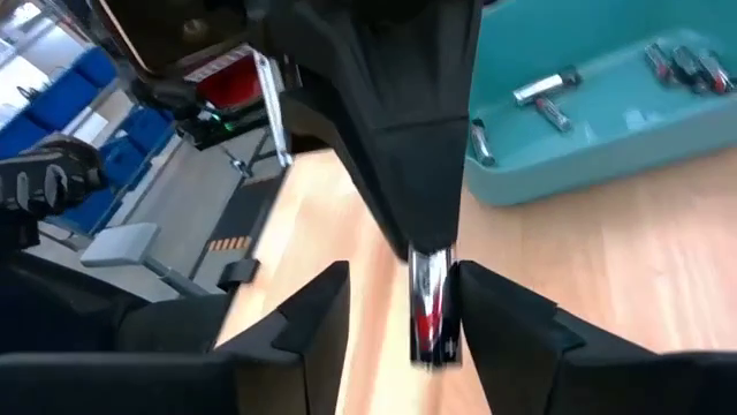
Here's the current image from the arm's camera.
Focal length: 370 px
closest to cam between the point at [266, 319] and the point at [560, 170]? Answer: The point at [266, 319].
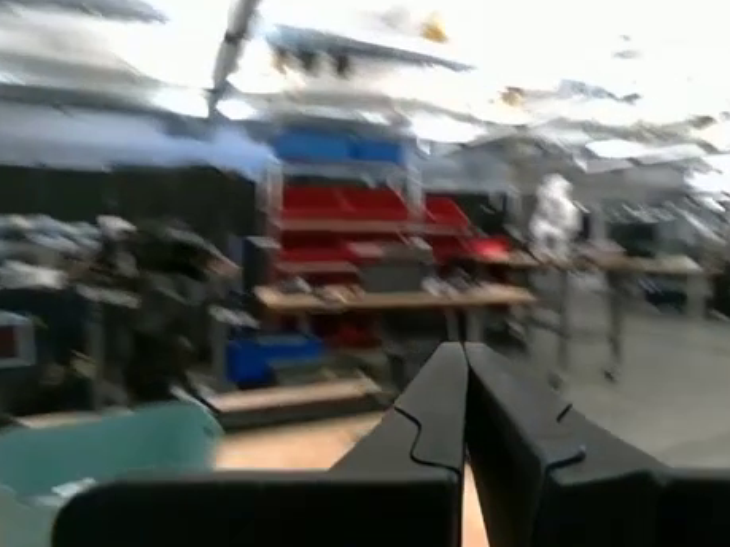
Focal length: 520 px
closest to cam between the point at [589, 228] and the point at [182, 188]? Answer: The point at [182, 188].
